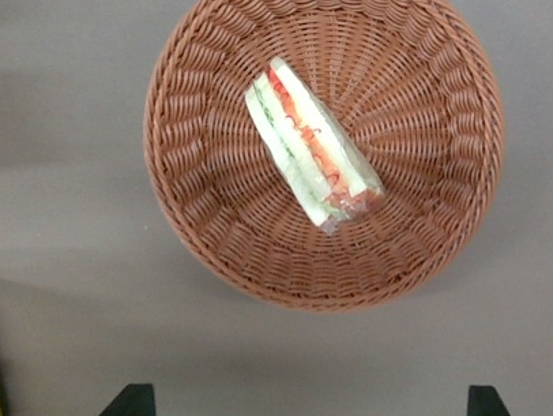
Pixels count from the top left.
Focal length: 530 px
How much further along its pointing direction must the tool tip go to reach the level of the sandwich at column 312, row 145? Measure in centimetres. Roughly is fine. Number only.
24
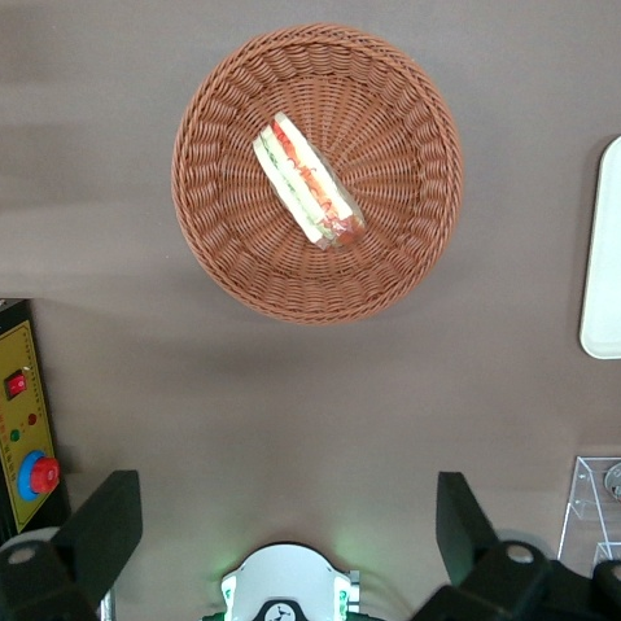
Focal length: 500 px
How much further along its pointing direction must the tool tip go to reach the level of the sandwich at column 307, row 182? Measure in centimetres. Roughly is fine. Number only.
32
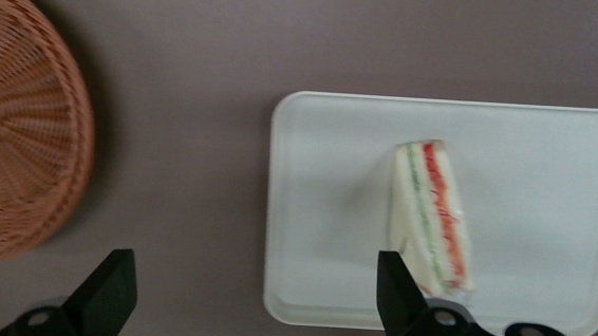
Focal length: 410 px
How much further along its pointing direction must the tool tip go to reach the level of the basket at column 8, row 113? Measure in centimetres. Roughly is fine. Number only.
26
